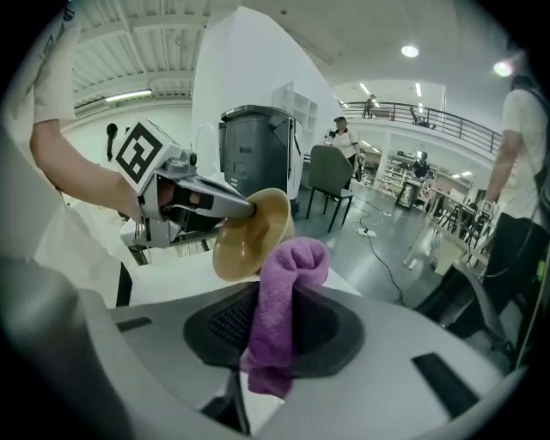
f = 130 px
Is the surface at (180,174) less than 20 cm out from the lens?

Yes.

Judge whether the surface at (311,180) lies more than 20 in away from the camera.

Yes.

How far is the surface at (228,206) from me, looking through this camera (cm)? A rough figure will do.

I'd estimate 15 cm.

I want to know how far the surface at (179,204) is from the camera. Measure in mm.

Roughly 134 mm.

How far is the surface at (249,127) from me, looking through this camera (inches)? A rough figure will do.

Estimated at 31 in.

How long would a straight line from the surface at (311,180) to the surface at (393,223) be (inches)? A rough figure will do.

Approximately 61 in.

